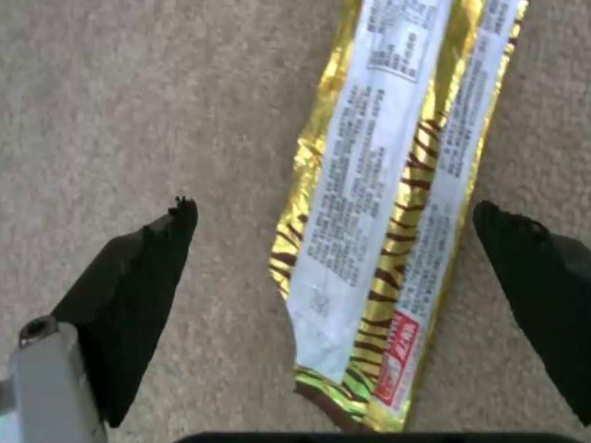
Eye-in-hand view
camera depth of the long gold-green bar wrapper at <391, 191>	0.131 meters
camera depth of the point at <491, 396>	0.136 meters
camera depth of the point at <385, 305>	0.137 meters
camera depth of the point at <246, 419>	0.173 meters
